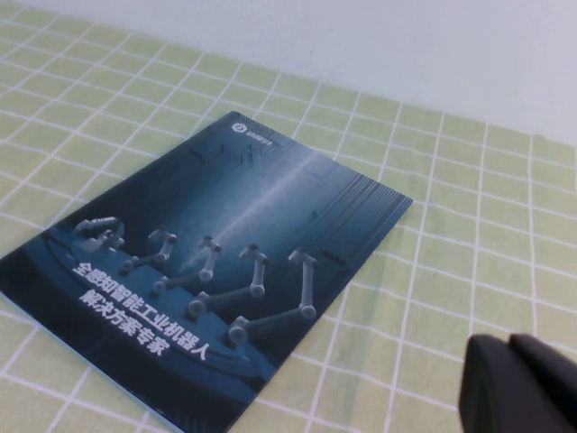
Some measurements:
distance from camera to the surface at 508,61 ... 56.2 centimeters
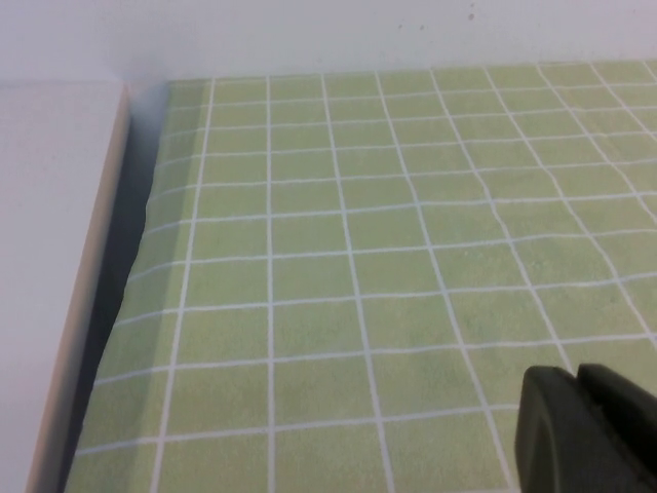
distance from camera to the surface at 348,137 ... 51.2 centimeters
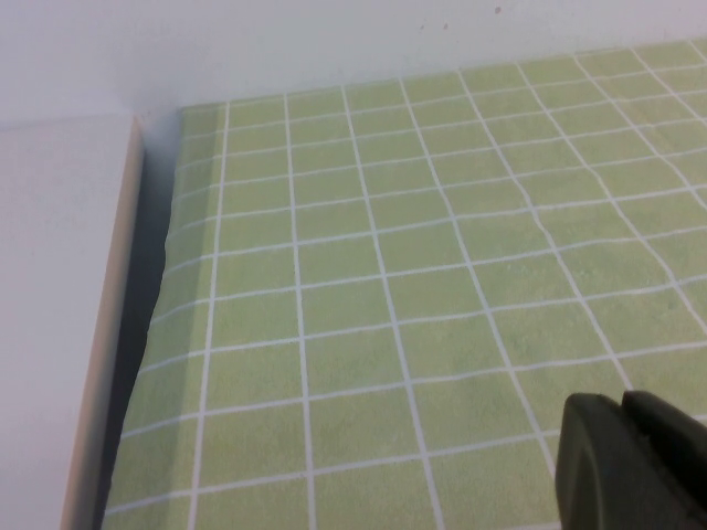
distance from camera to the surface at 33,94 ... 58.6 centimeters
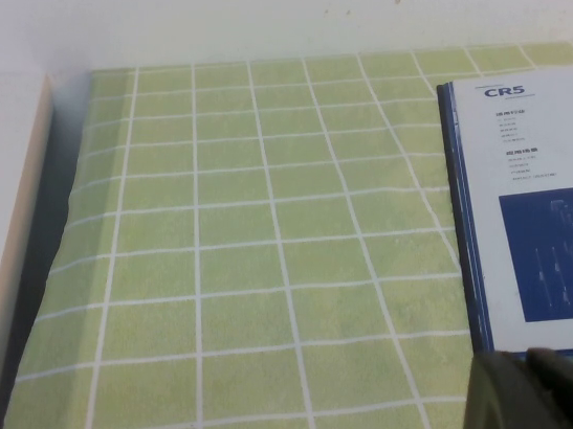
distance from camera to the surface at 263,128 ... 51.1 centimeters
